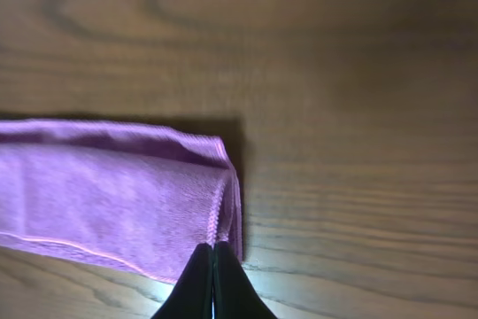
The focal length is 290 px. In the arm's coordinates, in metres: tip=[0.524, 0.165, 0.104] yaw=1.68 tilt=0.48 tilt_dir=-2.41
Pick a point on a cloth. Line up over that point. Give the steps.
Cloth: pixel (108, 194)
Spot straight below the gripper: (254, 202)
Offset right in the picture ≈ -0.102 m
Offset up in the picture ≈ 0.003 m
Picture right, in the arm's axes = (cos(yaw), sin(yaw)) = (cos(1.68), sin(1.68)) = (-0.109, 0.994)
Picture up, in the arm's axes = (-sin(yaw), cos(yaw)) = (-0.994, -0.109)
Move = offset right × picture right + offset up × picture up = -0.102 × (-0.109, 0.994) + 0.003 × (-0.994, -0.109) = (0.008, -0.102) m
New position = tip + move = (0.524, 0.165) + (0.008, -0.102) = (0.532, 0.063) m
Length of the move = √(0.008² + (-0.102)²) = 0.102 m
Lined up before moving (within 0.02 m)? 0.102 ≥ 0.02, so no
